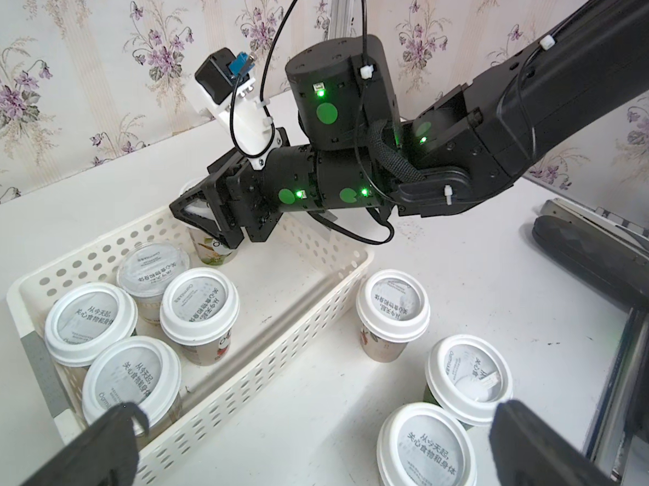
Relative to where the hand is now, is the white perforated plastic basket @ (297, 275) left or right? The answer is left.
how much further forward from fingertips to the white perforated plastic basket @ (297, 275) About 31.9 cm along the axis.
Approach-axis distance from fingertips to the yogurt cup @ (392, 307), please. Something like 22.8 cm.
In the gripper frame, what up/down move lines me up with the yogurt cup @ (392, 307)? Shift 16.2 cm down.
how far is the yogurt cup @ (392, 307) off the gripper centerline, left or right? About 7.5 cm to the right, I think.
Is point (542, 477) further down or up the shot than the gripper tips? In the shot, point (542, 477) appears further down.
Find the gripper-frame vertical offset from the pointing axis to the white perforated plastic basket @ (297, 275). It's 19.1 cm down in the gripper's frame.
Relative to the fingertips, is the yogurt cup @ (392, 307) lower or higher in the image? In the image, the yogurt cup @ (392, 307) appears higher than the fingertips.
